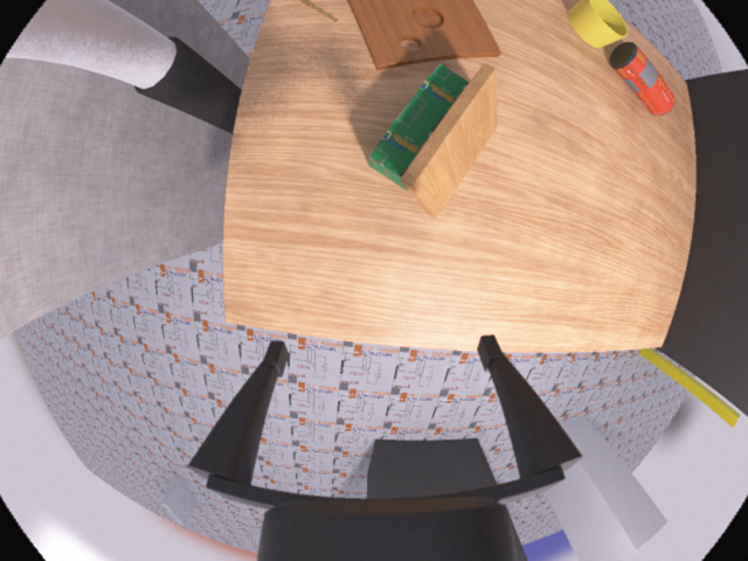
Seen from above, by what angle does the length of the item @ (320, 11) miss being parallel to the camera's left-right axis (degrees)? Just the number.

46

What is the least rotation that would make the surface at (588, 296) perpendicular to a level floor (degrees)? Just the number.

90

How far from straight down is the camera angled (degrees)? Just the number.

16

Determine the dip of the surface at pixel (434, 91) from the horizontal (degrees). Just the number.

0

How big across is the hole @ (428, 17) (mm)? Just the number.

38

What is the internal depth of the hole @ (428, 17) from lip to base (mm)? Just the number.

8

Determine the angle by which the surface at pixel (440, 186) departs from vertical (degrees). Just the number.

29

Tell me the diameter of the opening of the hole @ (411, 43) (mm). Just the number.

23

